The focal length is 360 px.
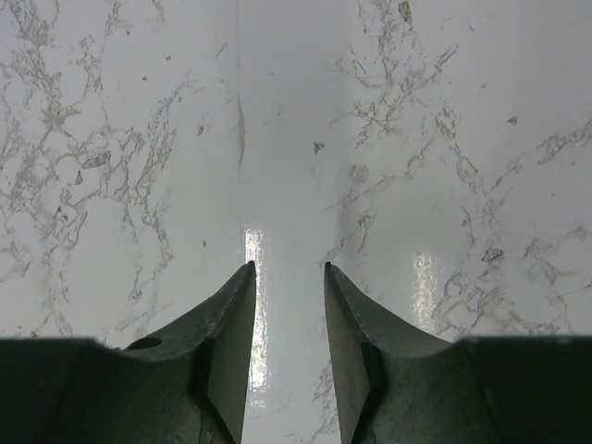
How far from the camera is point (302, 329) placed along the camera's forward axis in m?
0.242

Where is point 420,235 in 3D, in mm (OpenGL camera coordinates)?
(79, -8, -227)

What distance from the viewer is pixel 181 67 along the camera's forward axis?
0.841 ft

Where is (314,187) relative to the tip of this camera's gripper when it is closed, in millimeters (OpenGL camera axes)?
(16, 44, -90)

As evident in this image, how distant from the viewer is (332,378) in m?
0.238

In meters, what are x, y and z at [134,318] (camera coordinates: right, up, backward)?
(-0.118, -0.071, -0.265)

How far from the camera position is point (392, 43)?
229 mm

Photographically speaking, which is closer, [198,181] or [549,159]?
[549,159]

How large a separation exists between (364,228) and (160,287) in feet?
0.497

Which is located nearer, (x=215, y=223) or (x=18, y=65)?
(x=215, y=223)

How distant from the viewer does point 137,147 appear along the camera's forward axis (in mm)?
264

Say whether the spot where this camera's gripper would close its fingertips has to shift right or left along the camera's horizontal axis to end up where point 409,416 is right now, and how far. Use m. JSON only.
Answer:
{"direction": "right", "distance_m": 0.019}

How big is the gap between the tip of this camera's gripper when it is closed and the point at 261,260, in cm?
10.0

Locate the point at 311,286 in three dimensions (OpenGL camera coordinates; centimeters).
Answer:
(1.1, -4.2, -24.0)

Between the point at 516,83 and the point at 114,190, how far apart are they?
28.0 centimetres

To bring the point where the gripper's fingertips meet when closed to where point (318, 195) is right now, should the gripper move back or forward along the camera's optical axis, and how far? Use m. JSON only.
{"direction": "forward", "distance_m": 0.090}

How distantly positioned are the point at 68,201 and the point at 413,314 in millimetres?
263

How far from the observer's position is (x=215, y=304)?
0.330ft

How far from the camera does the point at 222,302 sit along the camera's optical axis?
103 mm

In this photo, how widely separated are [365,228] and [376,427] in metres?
0.172

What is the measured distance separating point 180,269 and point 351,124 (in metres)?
0.155

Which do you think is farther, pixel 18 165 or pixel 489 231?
pixel 18 165

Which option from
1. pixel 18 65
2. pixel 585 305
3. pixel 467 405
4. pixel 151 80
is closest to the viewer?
pixel 467 405

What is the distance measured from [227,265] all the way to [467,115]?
184 mm

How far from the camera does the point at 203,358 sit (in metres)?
0.065

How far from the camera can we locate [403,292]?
0.752ft

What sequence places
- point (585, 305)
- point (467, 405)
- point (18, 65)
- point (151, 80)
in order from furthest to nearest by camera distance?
point (18, 65)
point (151, 80)
point (585, 305)
point (467, 405)
